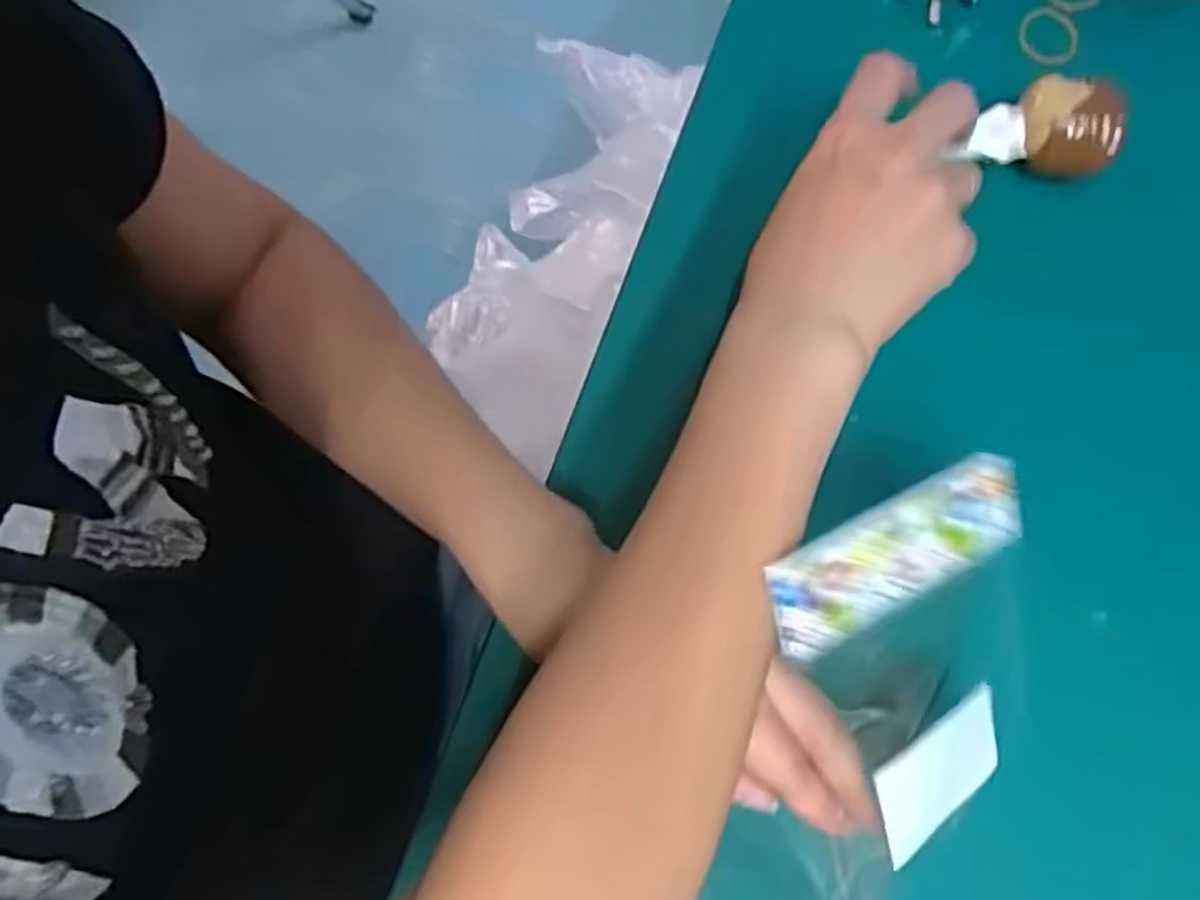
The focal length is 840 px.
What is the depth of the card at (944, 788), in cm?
28.6
